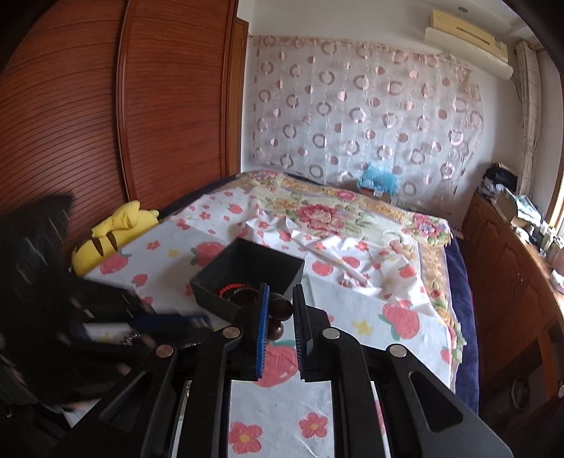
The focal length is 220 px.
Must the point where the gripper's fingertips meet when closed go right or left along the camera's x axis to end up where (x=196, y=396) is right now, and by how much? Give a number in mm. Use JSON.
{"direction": "left", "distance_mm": 25}

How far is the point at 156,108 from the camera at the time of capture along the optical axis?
753mm

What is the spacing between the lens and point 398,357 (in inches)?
2.42

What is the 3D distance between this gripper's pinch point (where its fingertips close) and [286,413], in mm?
180

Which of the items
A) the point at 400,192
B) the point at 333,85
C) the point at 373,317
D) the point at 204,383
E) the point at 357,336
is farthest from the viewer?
the point at 400,192

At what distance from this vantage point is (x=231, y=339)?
7.3 cm

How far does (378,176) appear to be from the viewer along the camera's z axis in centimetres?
180.8

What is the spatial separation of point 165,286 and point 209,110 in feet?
3.701

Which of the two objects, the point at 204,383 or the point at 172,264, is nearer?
the point at 204,383

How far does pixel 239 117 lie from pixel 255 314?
2425mm

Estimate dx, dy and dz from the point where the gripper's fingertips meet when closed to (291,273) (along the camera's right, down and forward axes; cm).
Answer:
(1.5, 2.1, 21.6)

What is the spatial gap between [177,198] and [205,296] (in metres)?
0.989

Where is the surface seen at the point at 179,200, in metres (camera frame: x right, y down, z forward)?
(-0.547, -0.198, 1.071)

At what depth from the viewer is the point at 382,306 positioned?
0.330m

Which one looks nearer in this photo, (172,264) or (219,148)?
(172,264)

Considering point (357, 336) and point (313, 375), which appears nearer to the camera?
point (313, 375)

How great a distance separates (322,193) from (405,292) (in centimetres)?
90.1

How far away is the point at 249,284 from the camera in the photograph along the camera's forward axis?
1.173ft

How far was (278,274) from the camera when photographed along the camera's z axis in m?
0.359

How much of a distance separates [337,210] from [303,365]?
120.6 cm

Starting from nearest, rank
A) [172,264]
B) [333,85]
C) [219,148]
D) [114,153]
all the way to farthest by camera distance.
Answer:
[172,264], [114,153], [219,148], [333,85]

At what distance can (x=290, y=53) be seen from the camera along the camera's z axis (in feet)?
5.032

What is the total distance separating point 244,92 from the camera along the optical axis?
1.936 meters

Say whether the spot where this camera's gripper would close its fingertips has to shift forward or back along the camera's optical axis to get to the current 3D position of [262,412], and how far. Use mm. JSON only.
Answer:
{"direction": "forward", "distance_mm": 62}

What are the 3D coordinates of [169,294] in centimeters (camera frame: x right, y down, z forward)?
(-18.9, 9.6, 32.6)

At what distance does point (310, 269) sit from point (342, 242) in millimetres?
247

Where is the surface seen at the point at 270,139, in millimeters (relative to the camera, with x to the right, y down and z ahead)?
(-107, -1029, 2120)
